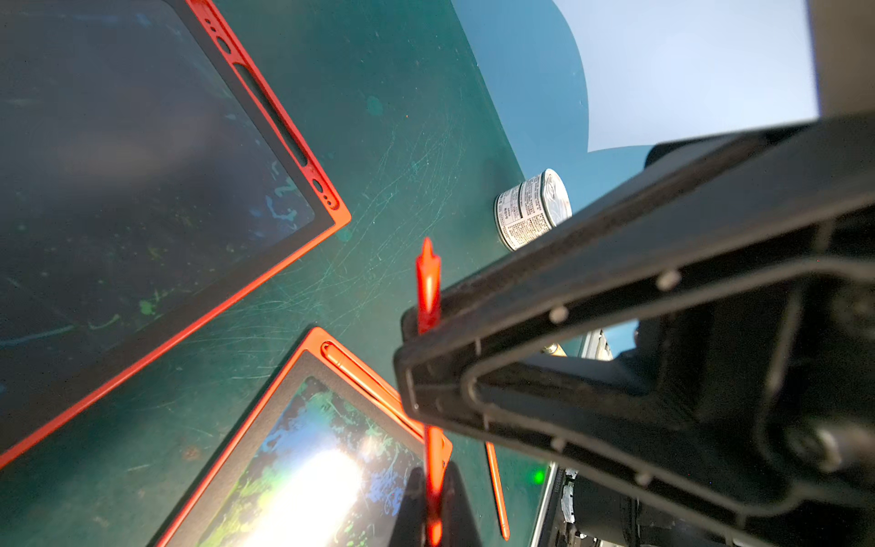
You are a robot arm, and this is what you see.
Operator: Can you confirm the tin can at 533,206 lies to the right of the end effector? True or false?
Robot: True
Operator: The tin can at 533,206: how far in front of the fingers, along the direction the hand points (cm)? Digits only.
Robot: 25.9
